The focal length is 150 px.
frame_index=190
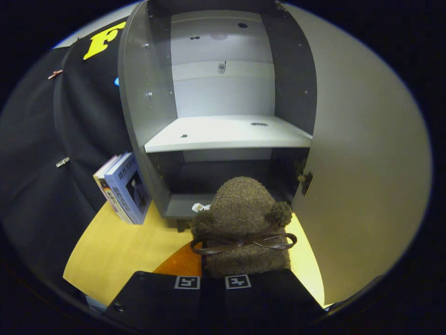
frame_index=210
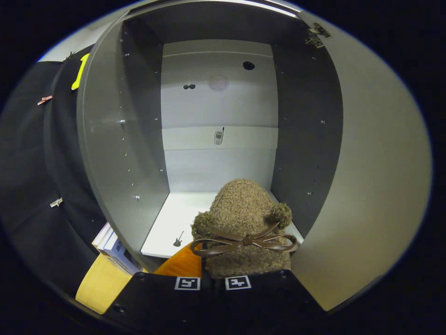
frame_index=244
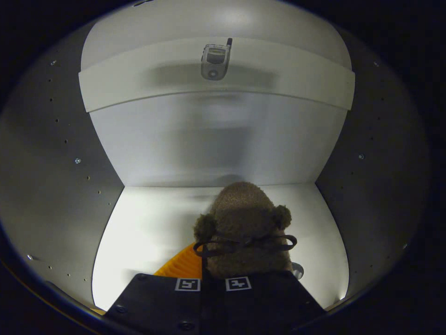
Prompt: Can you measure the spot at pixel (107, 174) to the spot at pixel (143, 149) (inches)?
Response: About 3.3 inches.

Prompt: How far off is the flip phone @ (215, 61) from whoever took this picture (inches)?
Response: About 4.2 inches.

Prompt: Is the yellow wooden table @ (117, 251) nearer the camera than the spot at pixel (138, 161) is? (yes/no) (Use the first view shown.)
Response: No.

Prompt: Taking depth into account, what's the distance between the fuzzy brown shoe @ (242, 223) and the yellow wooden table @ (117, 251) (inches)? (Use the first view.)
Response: About 19.0 inches.

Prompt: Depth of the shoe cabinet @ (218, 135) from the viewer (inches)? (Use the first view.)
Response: About 11.2 inches.

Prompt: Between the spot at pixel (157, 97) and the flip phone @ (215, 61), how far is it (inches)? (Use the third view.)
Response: About 2.8 inches.

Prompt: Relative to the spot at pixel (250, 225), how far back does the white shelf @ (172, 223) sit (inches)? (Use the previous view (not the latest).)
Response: About 7.9 inches.

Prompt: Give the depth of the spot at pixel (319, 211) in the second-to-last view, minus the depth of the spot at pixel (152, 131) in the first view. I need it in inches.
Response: -3.0 inches.

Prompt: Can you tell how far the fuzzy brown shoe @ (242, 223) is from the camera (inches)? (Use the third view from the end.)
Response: About 4.7 inches.

